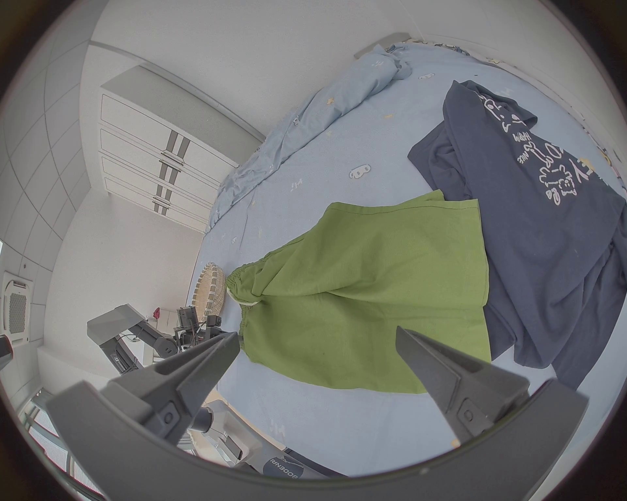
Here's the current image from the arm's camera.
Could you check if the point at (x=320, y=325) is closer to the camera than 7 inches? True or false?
False.
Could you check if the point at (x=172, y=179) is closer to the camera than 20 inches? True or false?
False.
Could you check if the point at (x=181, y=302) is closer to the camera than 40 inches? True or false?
False.
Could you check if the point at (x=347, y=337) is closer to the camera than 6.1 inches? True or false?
False.
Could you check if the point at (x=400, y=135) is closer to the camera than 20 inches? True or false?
True.
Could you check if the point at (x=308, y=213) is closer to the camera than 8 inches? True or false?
False.
